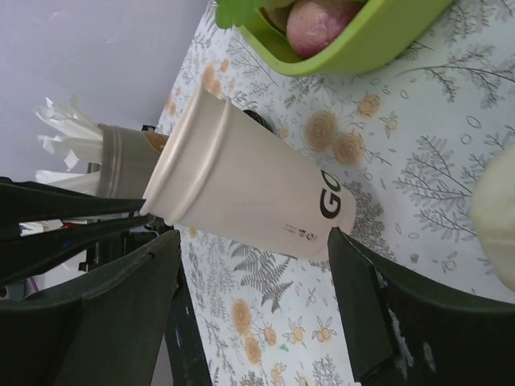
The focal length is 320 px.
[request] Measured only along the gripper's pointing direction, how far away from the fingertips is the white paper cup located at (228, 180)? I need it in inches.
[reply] 1.4
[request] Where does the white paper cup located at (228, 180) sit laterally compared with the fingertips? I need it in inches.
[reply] 0.6 left
